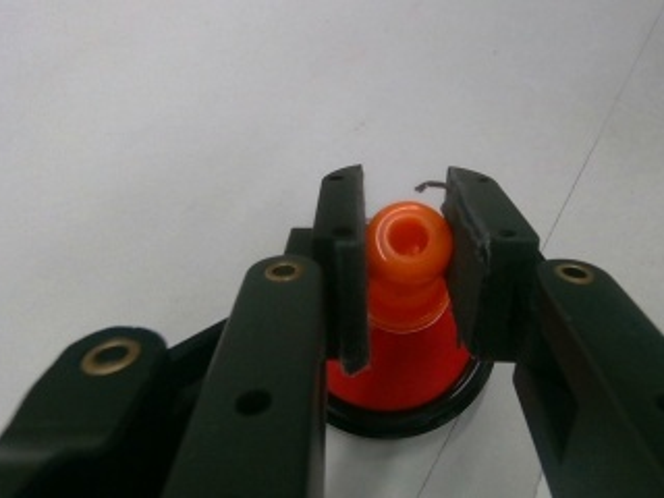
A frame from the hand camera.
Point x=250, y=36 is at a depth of 8.4 inches.
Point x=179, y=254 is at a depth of 6.2 inches.
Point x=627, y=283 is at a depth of 5.9 inches.
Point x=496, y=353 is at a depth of 3.3 inches.
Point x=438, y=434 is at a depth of 5.0 inches.
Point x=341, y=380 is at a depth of 4.9 inches.
